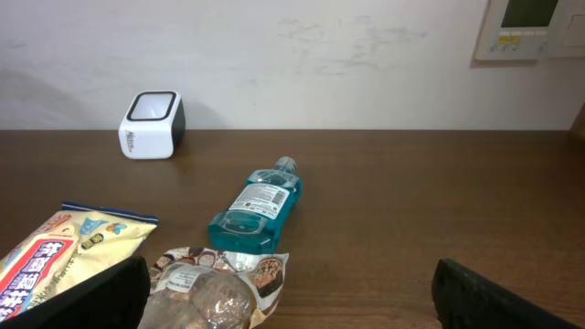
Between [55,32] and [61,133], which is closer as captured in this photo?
[55,32]

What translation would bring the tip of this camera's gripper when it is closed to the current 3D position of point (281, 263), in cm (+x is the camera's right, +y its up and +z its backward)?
(-0.8, -5.4, -16.7)

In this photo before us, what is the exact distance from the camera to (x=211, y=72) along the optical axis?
58.5cm

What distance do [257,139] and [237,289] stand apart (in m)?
0.381

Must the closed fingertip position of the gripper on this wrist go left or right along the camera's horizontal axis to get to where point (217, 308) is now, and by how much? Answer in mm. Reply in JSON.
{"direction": "left", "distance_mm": 57}

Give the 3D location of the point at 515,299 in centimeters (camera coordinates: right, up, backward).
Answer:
(5.1, -3.1, -6.6)

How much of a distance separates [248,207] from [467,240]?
25.7cm

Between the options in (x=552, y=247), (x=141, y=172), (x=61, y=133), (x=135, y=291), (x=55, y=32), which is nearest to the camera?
(x=135, y=291)

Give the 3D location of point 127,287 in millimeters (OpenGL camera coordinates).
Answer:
(-46, -35, -83)

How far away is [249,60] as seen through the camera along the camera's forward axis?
0.572m

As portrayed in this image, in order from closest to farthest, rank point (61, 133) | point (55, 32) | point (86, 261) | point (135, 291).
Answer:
point (135, 291), point (86, 261), point (55, 32), point (61, 133)

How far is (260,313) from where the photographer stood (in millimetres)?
235

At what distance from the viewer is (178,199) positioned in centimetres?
41.9

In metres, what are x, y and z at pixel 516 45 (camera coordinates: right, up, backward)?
(0.417, 0.217, -0.539)

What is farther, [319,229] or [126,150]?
[126,150]

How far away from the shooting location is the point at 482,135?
23.72 inches

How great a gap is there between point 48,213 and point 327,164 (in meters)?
0.409

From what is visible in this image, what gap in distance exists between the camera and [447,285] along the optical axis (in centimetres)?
8.7

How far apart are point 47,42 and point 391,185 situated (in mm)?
685

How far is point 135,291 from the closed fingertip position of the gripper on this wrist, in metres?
0.046

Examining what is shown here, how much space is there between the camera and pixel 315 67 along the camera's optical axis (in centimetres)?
57.5

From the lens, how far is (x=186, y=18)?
1.762ft

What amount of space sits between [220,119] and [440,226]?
18.15 inches

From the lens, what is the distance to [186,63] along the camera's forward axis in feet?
1.893

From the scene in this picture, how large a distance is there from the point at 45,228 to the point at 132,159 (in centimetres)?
22.7

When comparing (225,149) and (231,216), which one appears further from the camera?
(225,149)

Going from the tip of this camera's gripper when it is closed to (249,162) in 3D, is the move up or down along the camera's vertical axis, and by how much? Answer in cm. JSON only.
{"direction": "up", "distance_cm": 3.7}
